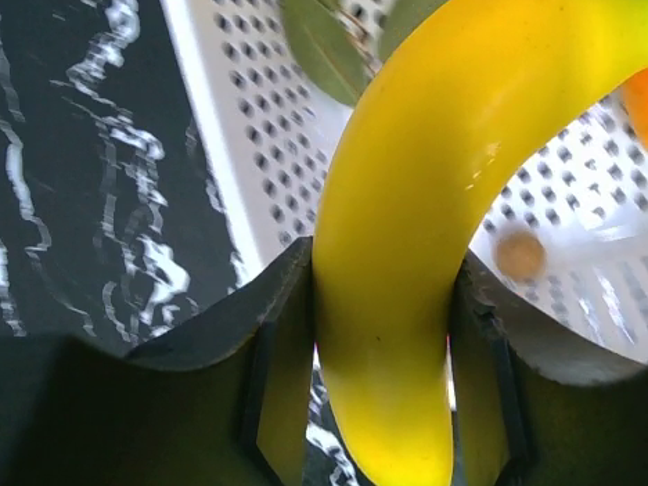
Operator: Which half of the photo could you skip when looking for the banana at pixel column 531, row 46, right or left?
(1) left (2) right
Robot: (1)
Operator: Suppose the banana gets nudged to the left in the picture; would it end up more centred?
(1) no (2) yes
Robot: (2)
